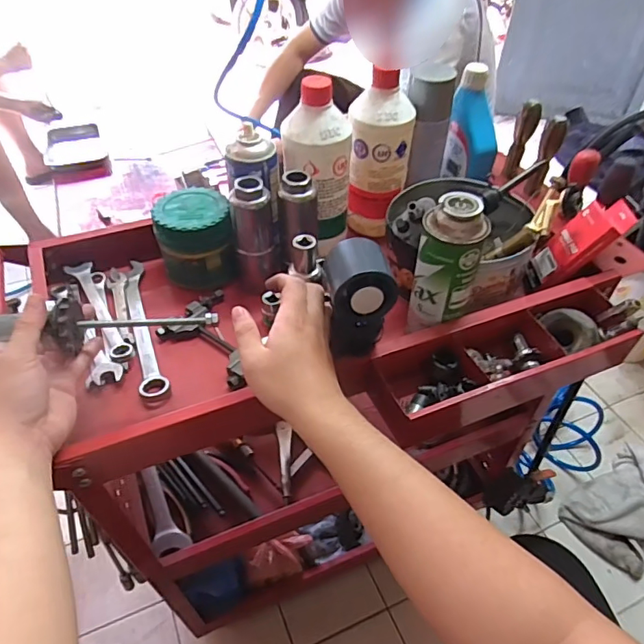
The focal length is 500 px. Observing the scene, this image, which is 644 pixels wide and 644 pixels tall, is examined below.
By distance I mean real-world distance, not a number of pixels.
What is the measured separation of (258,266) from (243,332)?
21.6 centimetres

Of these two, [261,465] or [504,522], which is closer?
[261,465]

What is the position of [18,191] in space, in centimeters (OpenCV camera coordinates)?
(-101.2, -42.9, 171.9)

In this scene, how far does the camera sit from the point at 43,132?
7.344 ft

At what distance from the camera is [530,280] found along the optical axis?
680 millimetres

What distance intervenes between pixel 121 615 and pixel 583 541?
40.46 inches

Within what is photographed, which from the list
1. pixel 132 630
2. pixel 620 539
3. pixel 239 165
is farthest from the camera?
pixel 620 539

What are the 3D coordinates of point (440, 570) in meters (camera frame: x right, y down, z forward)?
(0.086, 0.181, 0.349)

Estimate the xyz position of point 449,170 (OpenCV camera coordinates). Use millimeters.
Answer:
(198, -232, 800)

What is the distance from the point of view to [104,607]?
1022 mm

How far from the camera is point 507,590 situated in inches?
12.87

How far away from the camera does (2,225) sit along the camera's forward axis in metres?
2.155

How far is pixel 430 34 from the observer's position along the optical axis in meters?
1.174

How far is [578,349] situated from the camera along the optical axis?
561 millimetres

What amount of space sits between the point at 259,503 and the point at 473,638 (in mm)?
482

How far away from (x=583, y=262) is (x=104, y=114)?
2.188m

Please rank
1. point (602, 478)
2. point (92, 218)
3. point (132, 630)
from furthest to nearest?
point (92, 218)
point (602, 478)
point (132, 630)

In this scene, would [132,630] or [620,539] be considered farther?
[620,539]

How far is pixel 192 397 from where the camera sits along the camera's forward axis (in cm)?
55.6

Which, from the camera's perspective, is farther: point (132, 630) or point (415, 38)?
point (415, 38)

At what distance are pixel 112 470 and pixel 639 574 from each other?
43.08 inches

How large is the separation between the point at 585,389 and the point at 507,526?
0.530 m

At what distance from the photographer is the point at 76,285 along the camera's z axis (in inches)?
26.93
